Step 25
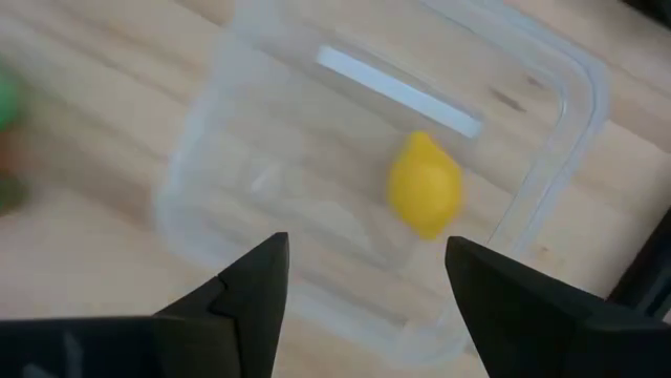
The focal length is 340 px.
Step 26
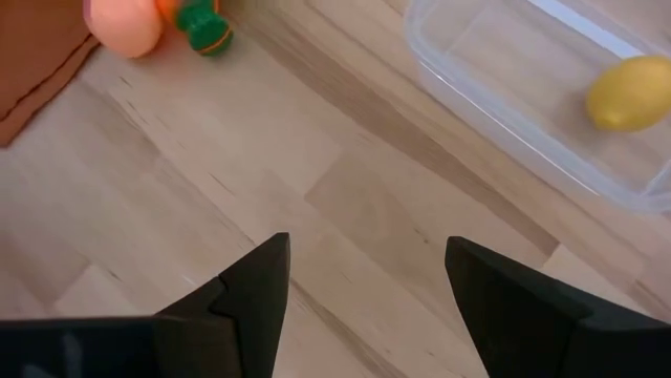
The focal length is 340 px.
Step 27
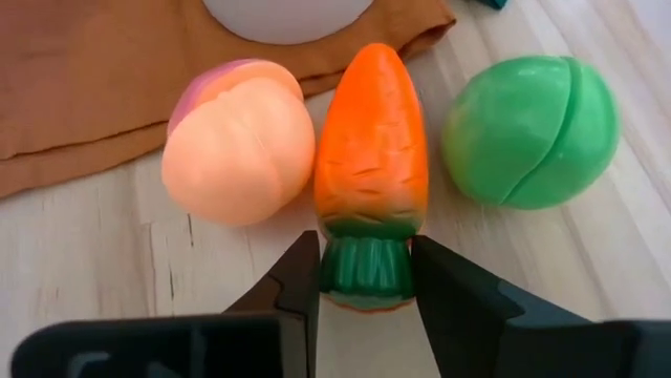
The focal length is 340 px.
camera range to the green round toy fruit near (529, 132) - 0.09 meters
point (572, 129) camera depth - 0.09 meters
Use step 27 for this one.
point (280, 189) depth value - 0.10 meters
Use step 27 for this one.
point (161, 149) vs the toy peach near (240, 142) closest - the toy peach near (240, 142)
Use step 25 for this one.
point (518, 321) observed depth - 0.07 meters
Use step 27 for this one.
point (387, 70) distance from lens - 0.11 meters
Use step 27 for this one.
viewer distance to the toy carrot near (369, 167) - 0.10 meters
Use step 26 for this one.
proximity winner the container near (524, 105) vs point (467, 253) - point (467, 253)
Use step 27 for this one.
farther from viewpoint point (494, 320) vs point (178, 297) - point (178, 297)
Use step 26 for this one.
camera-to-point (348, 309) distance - 0.23 meters
